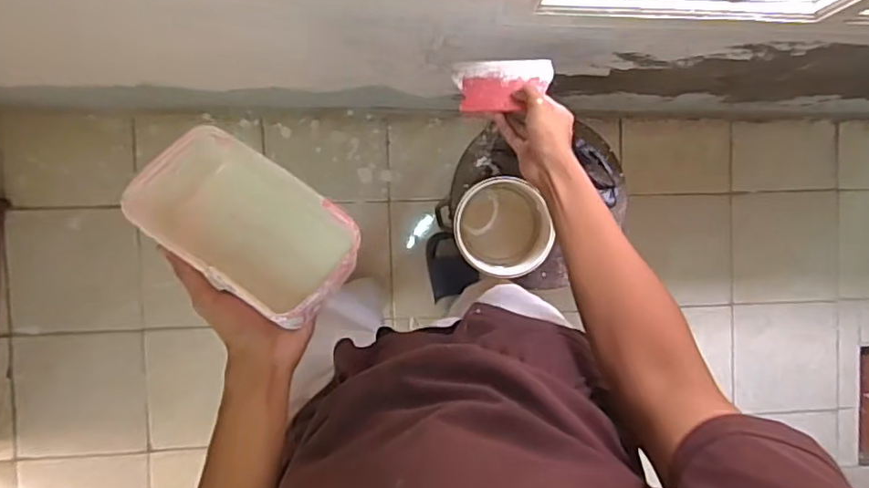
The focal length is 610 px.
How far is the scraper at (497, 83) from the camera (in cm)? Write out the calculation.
Opposite edges: (452, 78), (554, 73)
Real span ≈ 12.5 cm
Span in the image = √((554 - 452)² + (78 - 73)²) = 102 px
Distance = focal length · real span / span in the image = 610 · 12.5 / 102 = 74.8 cm
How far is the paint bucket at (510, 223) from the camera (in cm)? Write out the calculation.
Opposite edges: (503, 176), (503, 281)
Real span ≈ 17.6 cm
Span in the image = 281 - 176 = 105 px
Distance = focal length · real span / span in the image = 610 · 17.6 / 105 = 102.2 cm
